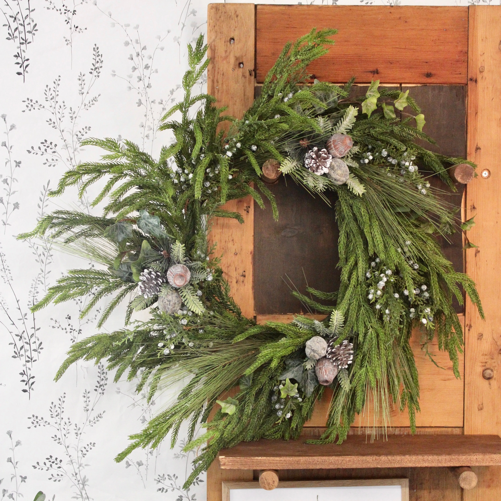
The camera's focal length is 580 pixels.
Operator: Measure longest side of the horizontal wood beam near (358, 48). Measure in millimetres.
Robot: 348
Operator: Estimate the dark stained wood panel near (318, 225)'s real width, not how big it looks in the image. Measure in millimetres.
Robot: 360
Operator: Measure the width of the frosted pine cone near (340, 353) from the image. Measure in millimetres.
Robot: 44
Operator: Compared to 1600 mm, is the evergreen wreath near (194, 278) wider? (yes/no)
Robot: no
